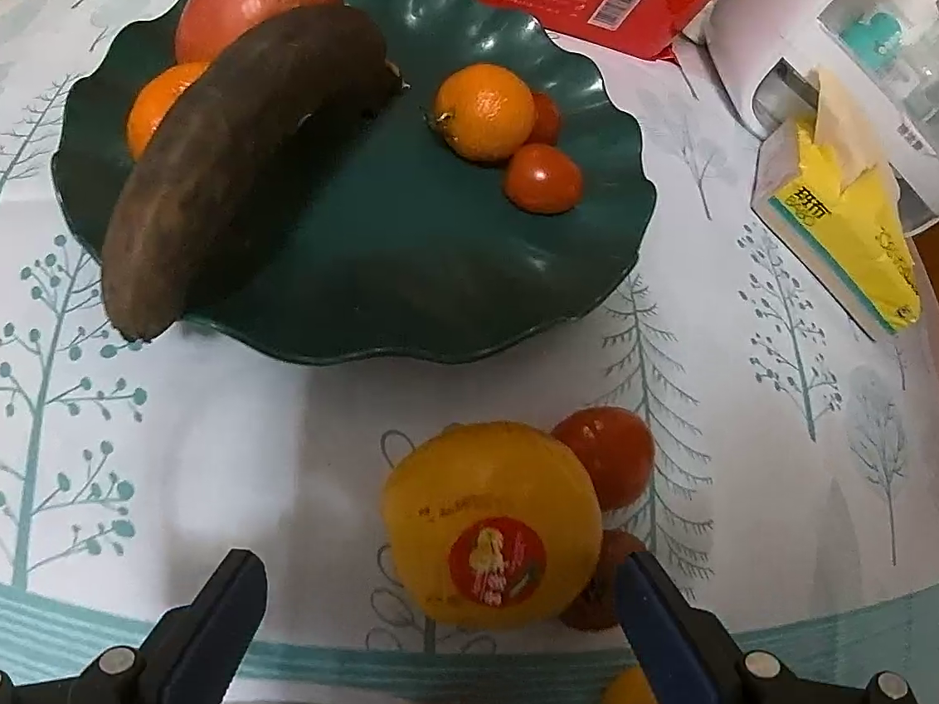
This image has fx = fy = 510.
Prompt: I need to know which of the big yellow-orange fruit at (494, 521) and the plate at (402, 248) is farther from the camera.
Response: plate

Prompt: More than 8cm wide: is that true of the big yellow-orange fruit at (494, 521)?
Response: no

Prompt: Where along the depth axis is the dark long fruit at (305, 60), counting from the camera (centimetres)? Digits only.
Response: 11.4

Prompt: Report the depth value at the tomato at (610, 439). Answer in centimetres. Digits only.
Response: 14.2

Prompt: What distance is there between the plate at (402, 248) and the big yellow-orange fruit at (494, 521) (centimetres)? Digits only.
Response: 10.7

